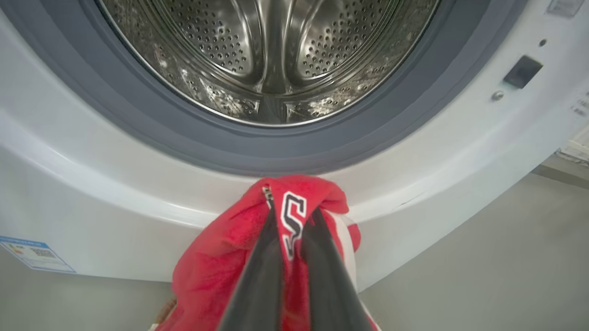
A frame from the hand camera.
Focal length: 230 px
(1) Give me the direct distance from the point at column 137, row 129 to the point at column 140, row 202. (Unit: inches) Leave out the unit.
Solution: 3.6
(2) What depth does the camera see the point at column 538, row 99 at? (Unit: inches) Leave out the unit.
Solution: 6.7
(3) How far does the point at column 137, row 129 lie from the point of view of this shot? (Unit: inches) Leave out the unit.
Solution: 6.9
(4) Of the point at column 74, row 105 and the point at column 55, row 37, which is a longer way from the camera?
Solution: point at column 74, row 105
